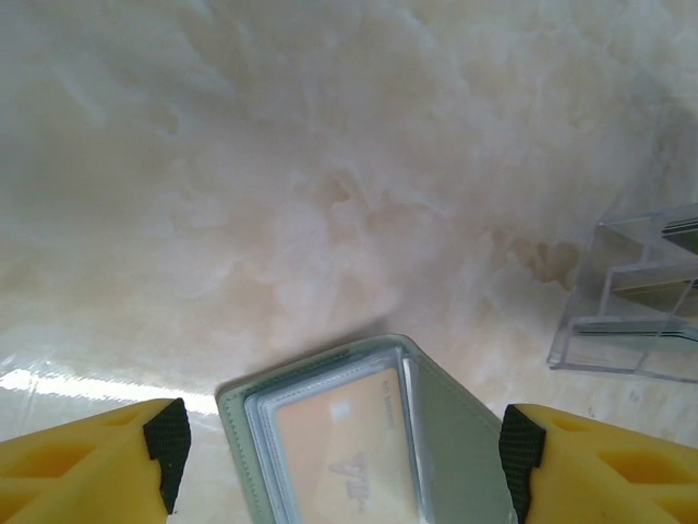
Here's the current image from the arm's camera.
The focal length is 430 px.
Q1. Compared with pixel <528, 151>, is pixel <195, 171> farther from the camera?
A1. No.

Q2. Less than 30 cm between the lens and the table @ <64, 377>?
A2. Yes.

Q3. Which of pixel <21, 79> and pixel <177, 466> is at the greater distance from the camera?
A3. pixel <21, 79>

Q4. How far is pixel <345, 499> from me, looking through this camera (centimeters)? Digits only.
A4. 19.8

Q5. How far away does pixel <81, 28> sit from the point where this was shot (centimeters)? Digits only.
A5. 12.4

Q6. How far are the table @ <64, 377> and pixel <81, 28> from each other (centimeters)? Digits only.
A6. 10.9

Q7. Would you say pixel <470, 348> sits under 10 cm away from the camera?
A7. No.

